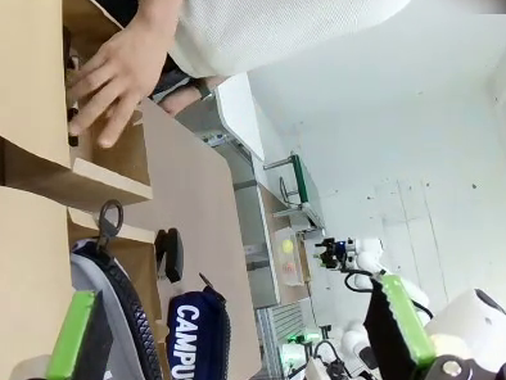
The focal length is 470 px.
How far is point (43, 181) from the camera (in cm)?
44.5
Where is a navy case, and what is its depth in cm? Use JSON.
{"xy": [189, 338], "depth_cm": 73.2}
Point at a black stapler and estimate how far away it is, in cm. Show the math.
Location: (170, 253)
Edges: (167, 230), (172, 282)
Apparent size = sqrt((172 - 167)^2 + (282 - 230)^2) = 52 px
Real size: about 8.9 cm
Distance from the camera = focal length * real size / apparent size = 470 * 8.9 / 52 = 80.4 cm
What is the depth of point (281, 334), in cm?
225.9
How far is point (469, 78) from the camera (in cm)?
349.3
